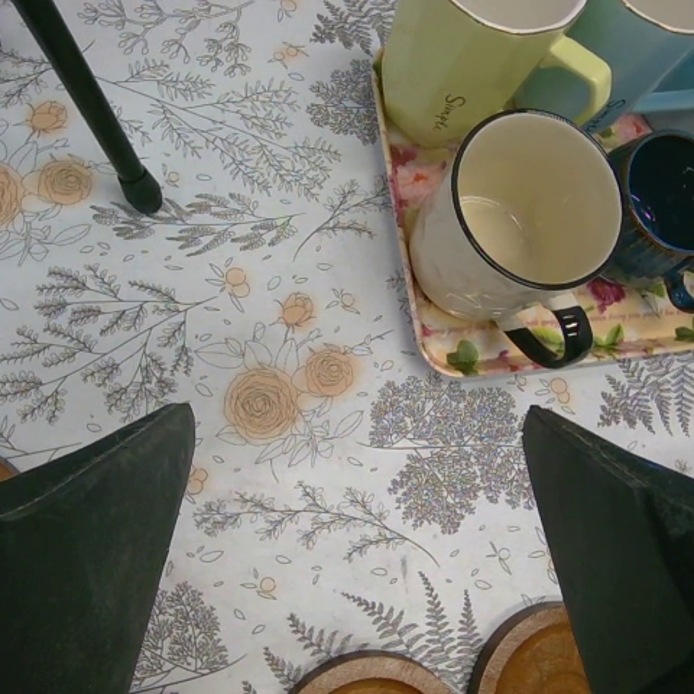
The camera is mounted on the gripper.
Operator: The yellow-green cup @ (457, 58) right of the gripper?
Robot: Yes
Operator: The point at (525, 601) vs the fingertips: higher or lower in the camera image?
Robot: Lower
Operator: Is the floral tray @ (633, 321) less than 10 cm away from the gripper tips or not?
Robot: No
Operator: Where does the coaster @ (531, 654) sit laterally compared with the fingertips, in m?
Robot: 0.09 m to the right
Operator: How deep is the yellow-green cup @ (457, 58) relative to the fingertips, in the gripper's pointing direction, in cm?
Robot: 19 cm
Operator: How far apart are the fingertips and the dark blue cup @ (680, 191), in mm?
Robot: 290 mm
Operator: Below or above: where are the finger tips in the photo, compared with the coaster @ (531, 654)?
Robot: Above
